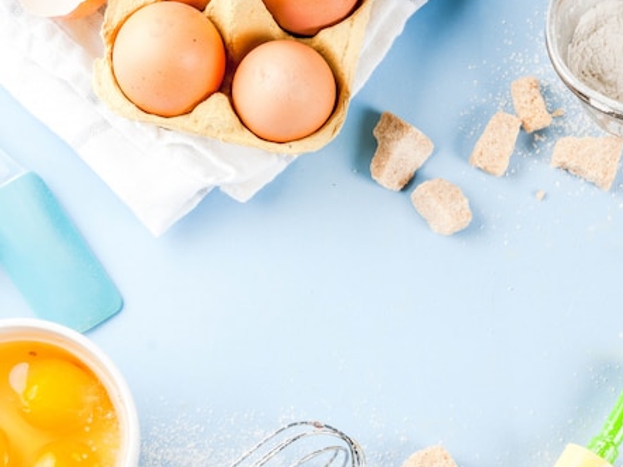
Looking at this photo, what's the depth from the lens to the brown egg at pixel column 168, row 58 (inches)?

Depth: 25 inches.

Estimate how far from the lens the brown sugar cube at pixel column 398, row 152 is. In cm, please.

I'd estimate 69 centimeters.

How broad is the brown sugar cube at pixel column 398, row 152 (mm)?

23 millimeters

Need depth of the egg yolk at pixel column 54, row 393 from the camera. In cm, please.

About 64 centimeters from the camera.

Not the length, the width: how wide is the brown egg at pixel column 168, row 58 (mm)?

It measures about 44 millimeters.

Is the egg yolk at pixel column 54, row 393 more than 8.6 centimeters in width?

no

